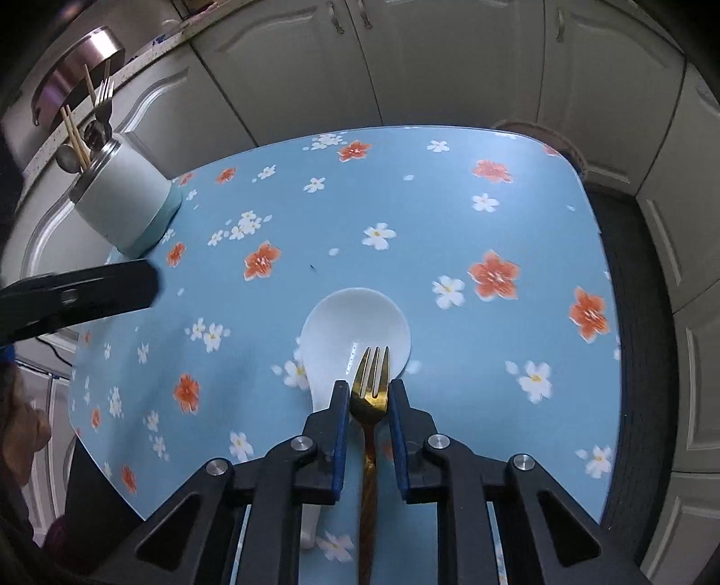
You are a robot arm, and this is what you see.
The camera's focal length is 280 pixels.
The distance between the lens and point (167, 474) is 143 mm.
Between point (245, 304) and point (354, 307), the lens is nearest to point (354, 307).
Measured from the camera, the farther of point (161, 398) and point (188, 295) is point (188, 295).
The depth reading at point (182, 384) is 166 mm.
